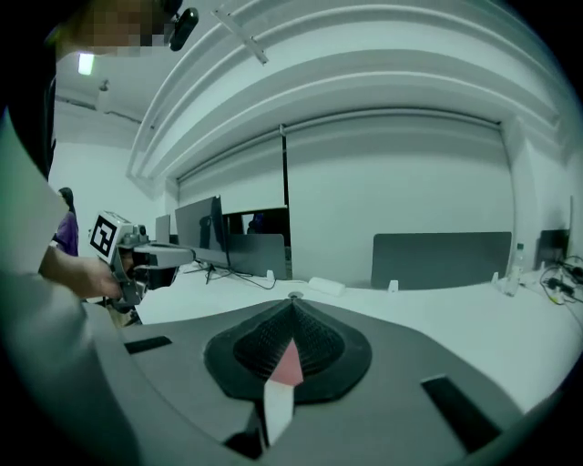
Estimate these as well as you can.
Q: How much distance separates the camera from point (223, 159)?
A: 120.3 centimeters
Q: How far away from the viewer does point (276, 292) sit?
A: 59.8 centimeters
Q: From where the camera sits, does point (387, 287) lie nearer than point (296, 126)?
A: yes
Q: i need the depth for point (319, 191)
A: 85.9 centimeters
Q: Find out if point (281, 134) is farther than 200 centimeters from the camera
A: no
